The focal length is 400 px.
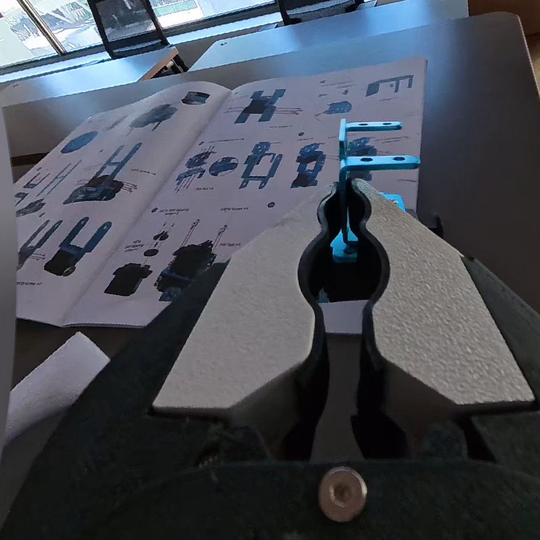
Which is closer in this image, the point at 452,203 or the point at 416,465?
the point at 416,465

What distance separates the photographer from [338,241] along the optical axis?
0.132m

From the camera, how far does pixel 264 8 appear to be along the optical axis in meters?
3.163

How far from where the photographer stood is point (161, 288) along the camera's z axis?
258 millimetres

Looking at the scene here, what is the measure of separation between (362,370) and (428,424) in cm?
10.7

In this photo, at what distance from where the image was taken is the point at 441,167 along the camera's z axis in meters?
0.230

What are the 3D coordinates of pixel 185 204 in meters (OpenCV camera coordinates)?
(-0.058, -0.051, 0.307)

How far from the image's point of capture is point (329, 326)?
19.3cm

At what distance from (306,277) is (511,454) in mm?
53

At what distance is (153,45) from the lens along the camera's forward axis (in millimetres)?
2535

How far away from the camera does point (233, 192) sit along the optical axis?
0.296 meters

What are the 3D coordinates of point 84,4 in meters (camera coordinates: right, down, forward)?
(-1.666, -2.488, 3.794)

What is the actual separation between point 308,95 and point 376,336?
0.330 meters

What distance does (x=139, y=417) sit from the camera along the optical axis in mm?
72

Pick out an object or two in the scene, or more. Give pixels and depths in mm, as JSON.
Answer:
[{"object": "open instruction booklet", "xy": [194, 186], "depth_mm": 320}, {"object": "blue metal bracket", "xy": [370, 163], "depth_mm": 116}]

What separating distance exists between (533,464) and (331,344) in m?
0.134
